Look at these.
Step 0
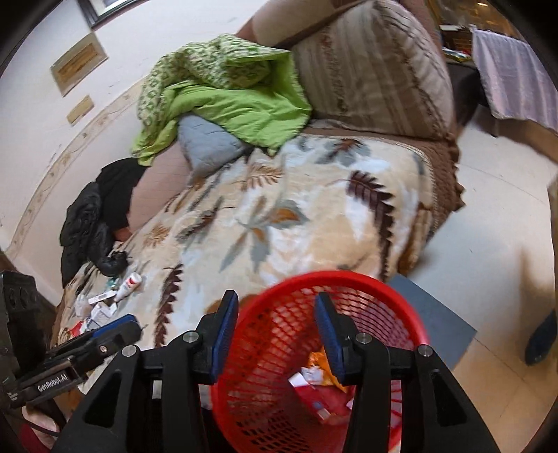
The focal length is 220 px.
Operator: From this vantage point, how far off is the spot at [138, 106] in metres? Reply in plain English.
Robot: It's about 0.625 m away.
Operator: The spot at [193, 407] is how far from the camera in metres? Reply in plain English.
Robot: Looks like 0.045 m.
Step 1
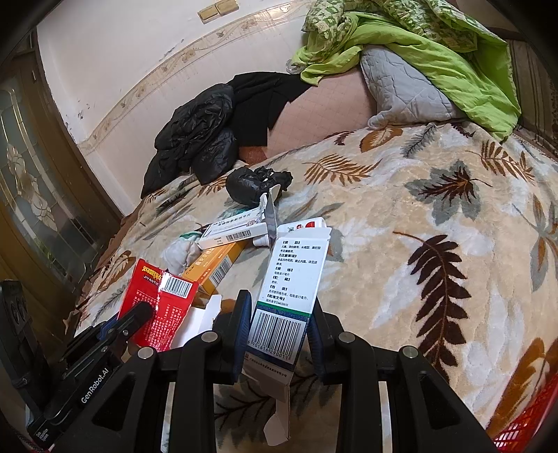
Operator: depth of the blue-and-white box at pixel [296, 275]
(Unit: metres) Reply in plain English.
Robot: 0.105 m from the camera.
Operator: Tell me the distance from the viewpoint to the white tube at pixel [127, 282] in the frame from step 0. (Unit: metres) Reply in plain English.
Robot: Estimated at 0.400 m.
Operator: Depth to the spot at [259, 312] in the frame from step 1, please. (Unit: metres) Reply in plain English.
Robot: It's about 0.105 m away.
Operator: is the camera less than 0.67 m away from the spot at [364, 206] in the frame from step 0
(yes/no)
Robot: yes
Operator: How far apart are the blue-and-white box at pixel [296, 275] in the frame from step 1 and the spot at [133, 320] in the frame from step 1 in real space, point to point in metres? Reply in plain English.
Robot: They're about 0.141 m apart.
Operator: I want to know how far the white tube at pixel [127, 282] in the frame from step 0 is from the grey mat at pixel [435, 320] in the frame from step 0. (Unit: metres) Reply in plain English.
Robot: My estimate is 0.618 m.
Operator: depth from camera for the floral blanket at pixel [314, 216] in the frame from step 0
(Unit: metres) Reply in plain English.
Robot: 0.306 m from the camera.
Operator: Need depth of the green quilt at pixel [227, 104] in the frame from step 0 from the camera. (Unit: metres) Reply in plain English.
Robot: Estimated at 0.611 m.
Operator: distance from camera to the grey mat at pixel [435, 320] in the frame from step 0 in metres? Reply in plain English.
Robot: It's roughly 0.261 m from the lens.
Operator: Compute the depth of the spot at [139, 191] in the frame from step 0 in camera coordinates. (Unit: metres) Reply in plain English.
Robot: About 0.740 m from the camera.
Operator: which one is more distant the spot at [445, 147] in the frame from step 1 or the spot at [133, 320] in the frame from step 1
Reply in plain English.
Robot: Looks like the spot at [445, 147] in the frame from step 1.
